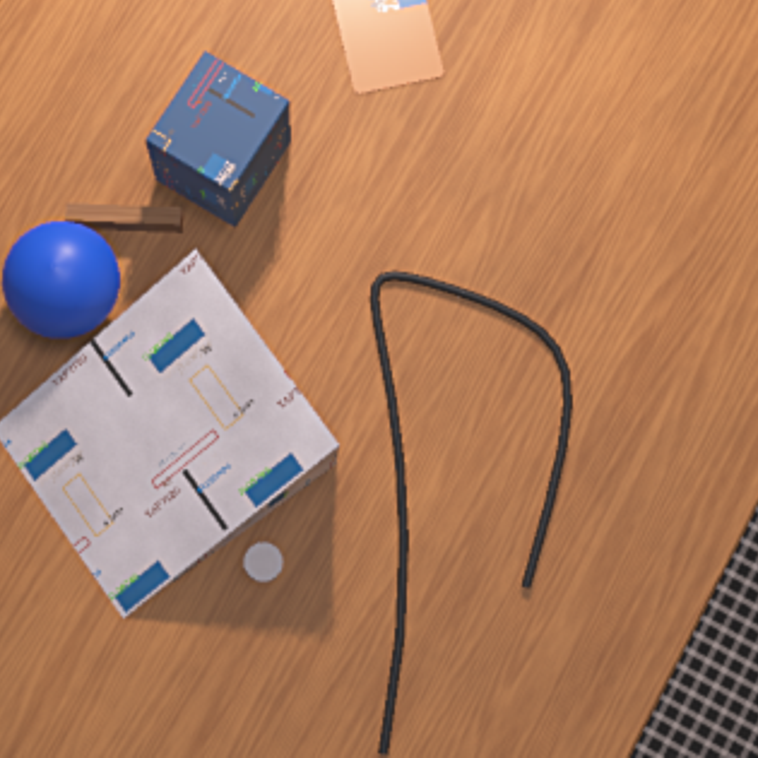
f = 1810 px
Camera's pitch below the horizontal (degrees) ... 79
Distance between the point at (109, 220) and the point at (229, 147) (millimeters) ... 93
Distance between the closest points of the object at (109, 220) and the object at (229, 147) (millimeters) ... 10
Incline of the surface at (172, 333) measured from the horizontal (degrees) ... 27
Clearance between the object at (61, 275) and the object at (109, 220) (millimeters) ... 8
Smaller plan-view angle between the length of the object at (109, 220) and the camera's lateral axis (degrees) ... 2
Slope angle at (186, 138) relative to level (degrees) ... 0
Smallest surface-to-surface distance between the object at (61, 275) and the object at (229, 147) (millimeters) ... 51
